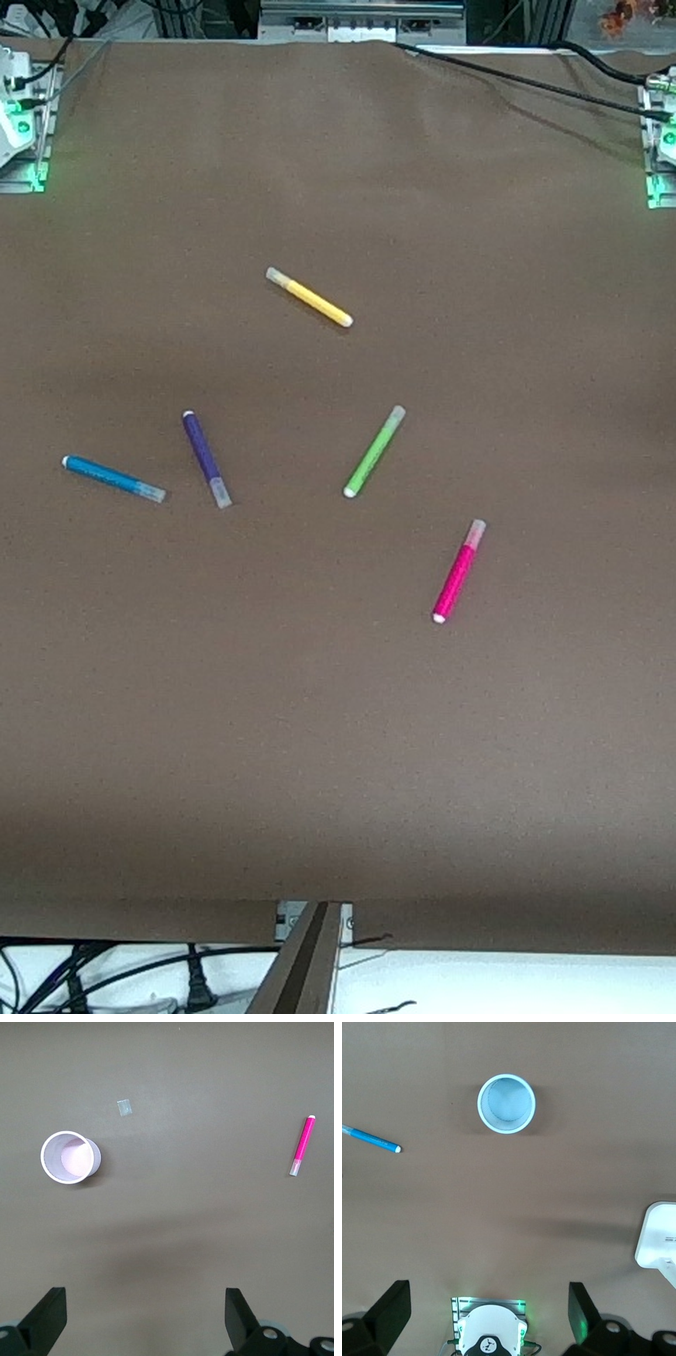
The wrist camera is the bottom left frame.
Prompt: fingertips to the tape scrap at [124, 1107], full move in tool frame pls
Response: Left: 70 millimeters, up: 199 millimeters and forward: 397 millimeters

